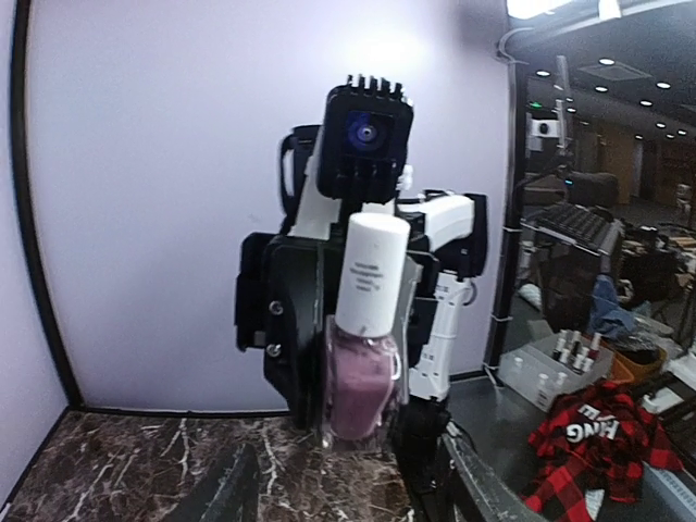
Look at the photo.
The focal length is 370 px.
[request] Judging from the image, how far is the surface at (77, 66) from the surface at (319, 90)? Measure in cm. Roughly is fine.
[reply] 49 centimeters.
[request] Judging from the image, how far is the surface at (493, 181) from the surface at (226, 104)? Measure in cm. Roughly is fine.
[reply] 53 centimeters.
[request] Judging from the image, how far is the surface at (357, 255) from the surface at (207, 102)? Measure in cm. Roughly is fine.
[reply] 62 centimeters.
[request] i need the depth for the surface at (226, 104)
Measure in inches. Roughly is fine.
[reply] 24 inches.
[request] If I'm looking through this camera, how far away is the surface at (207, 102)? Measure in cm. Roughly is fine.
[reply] 60 centimeters.
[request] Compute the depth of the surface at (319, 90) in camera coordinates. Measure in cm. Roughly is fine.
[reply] 61 centimeters.
